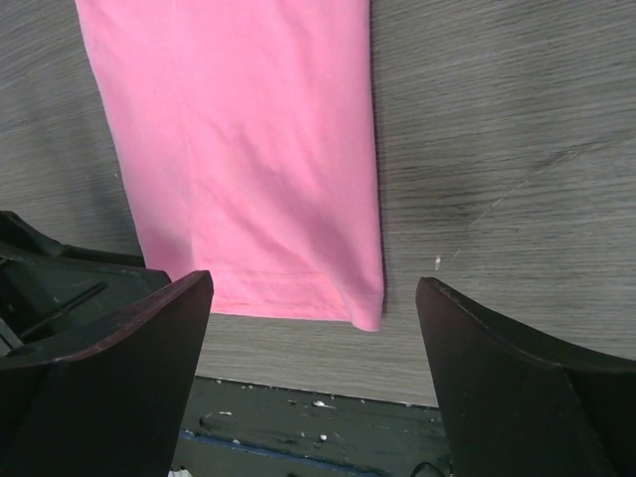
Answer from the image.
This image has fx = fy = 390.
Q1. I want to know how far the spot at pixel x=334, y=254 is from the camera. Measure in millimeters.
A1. 238

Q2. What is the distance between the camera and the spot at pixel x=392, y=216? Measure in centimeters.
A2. 22.4

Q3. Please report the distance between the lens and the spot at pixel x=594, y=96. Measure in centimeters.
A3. 17.3

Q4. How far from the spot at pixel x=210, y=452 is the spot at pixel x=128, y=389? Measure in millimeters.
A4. 299

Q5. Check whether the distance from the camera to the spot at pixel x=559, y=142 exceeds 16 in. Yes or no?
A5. No.

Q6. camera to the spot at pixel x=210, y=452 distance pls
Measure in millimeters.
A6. 337

